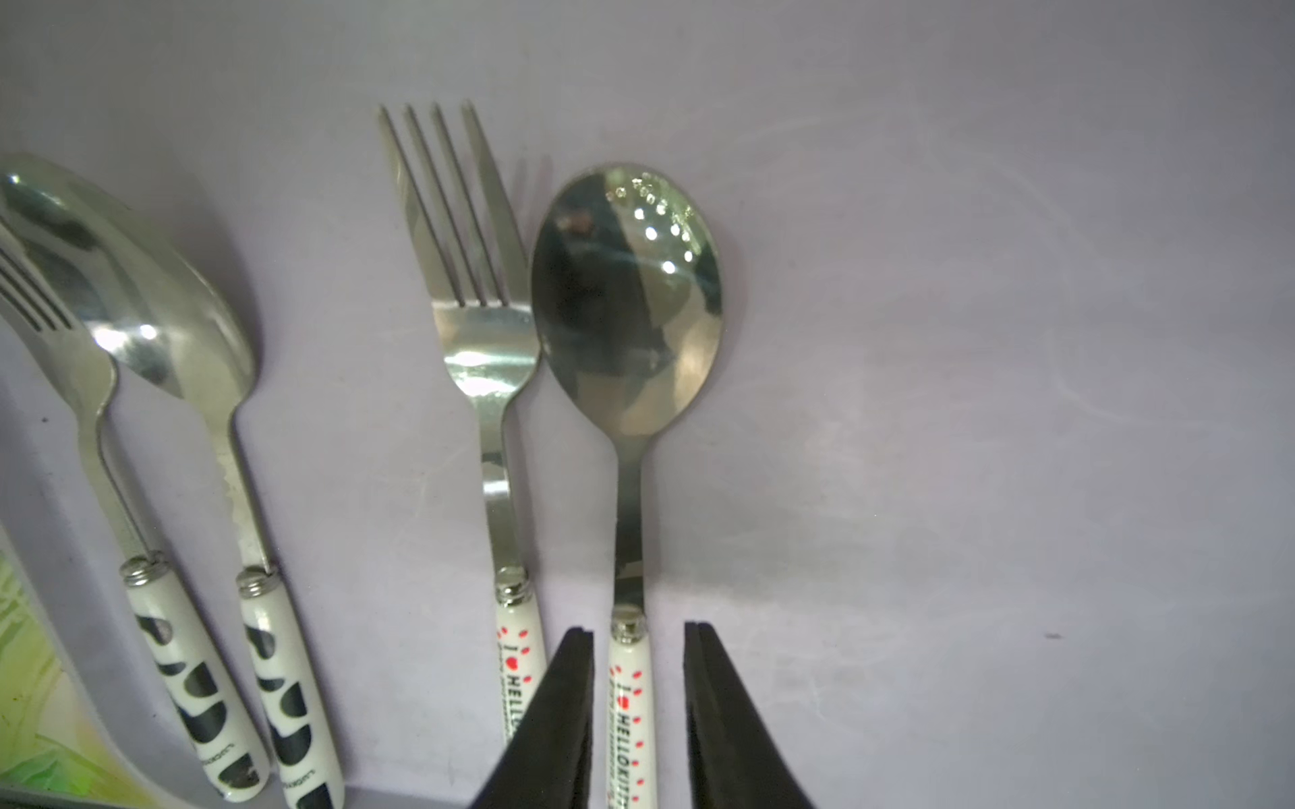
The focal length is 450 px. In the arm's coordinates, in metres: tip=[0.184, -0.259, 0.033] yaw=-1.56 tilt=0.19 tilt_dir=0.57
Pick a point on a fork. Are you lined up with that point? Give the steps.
Fork: pixel (479, 298)
Going straight down, the gripper lands at: (648, 593)
Gap right in the image ≈ -0.036 m
Gap up in the image ≈ 0.066 m
Image right, in the arm's axes = (cos(yaw), sin(yaw)) = (cos(-1.56), sin(-1.56)) = (0.011, -1.000)
Image up, in the arm's axes = (-sin(yaw), cos(yaw)) = (1.000, 0.011)
Move = gap right · image right + gap up · image up = -0.036 · (0.011, -1.000) + 0.066 · (1.000, 0.011) = (0.066, 0.037) m
Goal = tip + move = (0.184, -0.259) + (0.066, 0.037) = (0.250, -0.222) m
Distance to move = √(0.066² + 0.037²) = 0.076 m
Lined up (within 0.02 m)? 0.076 ≥ 0.02, so no
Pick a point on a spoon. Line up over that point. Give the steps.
Spoon: pixel (627, 265)
Going straight down, the gripper lands at: (648, 593)
Gap right in the image ≈ -0.003 m
Gap up in the image ≈ 0.073 m
Image right, in the arm's axes = (cos(yaw), sin(yaw)) = (cos(-1.56), sin(-1.56)) = (0.011, -1.000)
Image up, in the arm's axes = (-sin(yaw), cos(yaw)) = (1.000, 0.011)
Move = gap right · image right + gap up · image up = -0.003 · (0.011, -1.000) + 0.073 · (1.000, 0.011) = (0.073, 0.004) m
Goal = tip + move = (0.184, -0.259) + (0.073, 0.004) = (0.257, -0.255) m
Distance to move = √(0.073² + 0.004²) = 0.073 m
Lined up before the move (within 0.02 m)? 0.073 ≥ 0.02, so no
